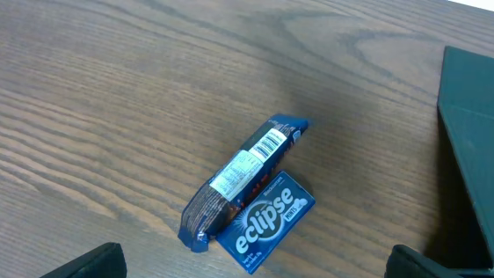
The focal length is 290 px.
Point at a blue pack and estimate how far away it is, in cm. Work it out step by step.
Position in the image: (262, 224)
Opposite edges: (233, 256), (301, 186)
Span in the image = sqrt((301 - 233)**2 + (256 - 186)**2) = 98 px
True span ~ 7.5 cm
Depth = focal length * true span / span in the image = 290 * 7.5 / 98 = 22.2 cm
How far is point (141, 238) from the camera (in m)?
0.23
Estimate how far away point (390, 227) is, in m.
0.24
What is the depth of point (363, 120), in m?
0.28
